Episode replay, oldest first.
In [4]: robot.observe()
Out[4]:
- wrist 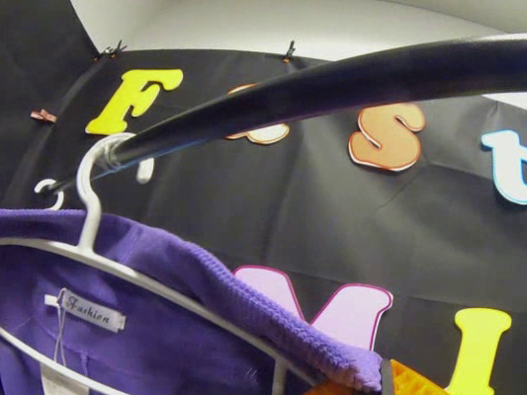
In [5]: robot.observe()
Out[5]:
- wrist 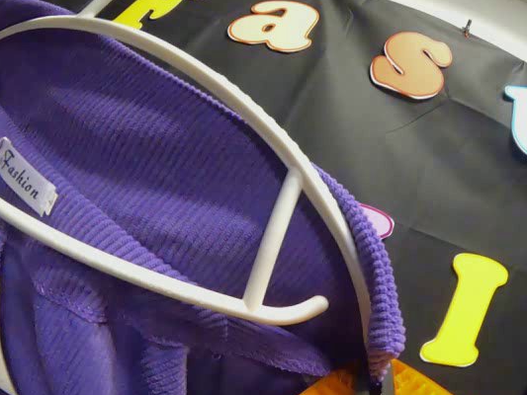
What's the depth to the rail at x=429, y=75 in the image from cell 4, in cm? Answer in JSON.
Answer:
{"result_cm": 6.3}
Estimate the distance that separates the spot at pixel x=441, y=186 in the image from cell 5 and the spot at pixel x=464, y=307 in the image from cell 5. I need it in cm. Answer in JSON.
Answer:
{"result_cm": 32.1}
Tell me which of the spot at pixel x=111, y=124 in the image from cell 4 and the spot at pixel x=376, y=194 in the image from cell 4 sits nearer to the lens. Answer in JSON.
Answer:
{"result": "spot at pixel x=376, y=194 in the image from cell 4"}
